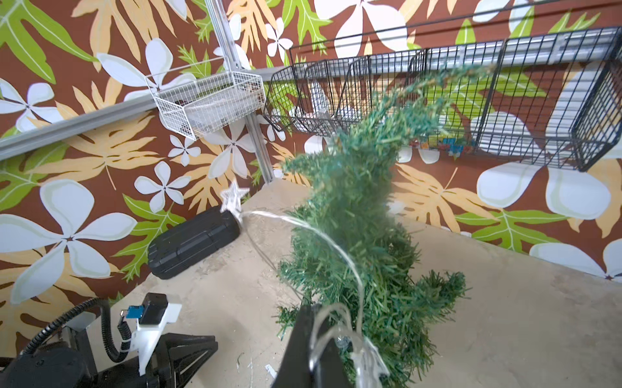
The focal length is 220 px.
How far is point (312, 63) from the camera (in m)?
0.56
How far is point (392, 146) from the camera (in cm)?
16.8
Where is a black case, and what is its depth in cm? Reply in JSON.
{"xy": [199, 236], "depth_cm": 63.7}
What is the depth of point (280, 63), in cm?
64.0
